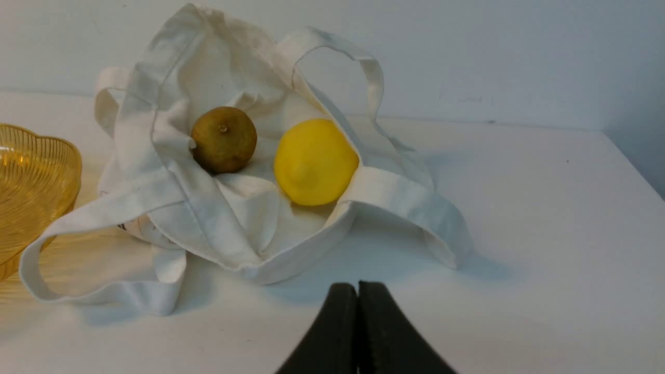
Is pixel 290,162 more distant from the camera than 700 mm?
No
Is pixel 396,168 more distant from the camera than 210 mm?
Yes
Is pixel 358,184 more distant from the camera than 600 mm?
No
